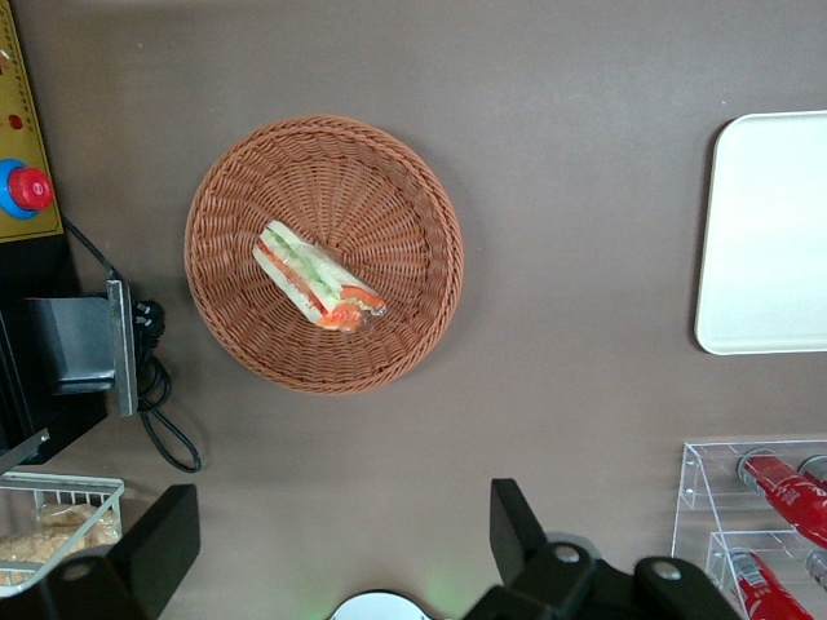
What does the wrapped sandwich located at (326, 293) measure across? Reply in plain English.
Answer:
2.3in or so.
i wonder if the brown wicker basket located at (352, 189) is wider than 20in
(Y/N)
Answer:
N
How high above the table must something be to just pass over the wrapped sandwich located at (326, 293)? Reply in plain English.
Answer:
It reaches 4.9in.
